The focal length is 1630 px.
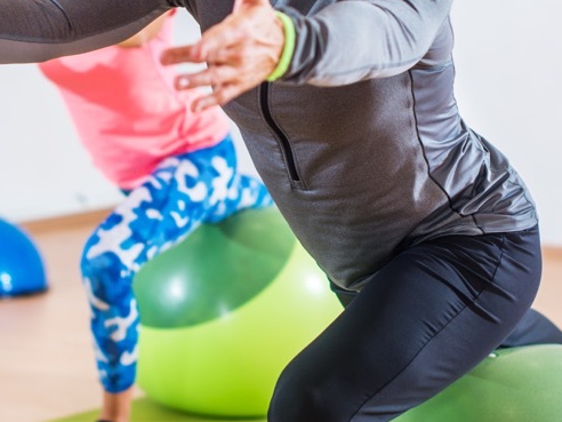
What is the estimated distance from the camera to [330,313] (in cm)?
393

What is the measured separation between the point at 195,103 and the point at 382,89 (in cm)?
44

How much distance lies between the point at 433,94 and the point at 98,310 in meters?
1.54

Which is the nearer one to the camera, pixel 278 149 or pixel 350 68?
pixel 350 68

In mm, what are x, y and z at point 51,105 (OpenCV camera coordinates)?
(-1013, -464, 7178)

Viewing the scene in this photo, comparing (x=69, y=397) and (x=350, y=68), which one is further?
(x=69, y=397)

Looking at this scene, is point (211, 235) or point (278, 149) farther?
point (211, 235)

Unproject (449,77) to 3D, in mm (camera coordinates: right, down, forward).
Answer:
(228, -181, 2220)

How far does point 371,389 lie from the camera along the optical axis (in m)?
2.11

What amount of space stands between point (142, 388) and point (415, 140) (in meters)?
2.18

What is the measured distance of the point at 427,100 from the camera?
2172mm

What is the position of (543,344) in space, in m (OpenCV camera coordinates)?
(0.43, 0.22, 2.75)

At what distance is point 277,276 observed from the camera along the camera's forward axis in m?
3.88

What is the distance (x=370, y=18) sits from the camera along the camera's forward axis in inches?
71.2

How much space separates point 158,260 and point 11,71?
123 inches

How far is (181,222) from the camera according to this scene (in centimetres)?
364

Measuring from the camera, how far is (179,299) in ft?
12.8

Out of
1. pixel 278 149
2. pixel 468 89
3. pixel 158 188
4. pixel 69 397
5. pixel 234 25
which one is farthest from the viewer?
pixel 468 89

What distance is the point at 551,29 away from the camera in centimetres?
661

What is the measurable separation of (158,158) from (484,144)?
1.45 meters

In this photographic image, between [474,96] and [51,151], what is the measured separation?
1882 mm

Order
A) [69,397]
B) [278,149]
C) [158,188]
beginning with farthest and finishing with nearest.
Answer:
[69,397], [158,188], [278,149]

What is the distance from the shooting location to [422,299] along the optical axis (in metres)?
2.20
